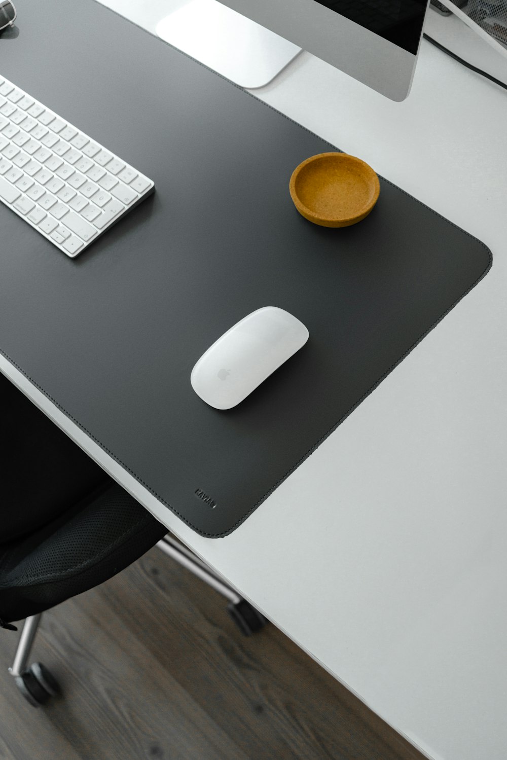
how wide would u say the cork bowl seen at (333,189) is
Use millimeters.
89
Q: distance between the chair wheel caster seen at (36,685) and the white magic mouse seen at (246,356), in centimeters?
69.2
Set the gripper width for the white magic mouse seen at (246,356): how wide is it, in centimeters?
5.4
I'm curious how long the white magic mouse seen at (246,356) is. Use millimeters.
112
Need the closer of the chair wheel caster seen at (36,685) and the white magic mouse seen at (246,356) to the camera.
white magic mouse
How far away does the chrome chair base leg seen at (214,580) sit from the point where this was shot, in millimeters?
1211
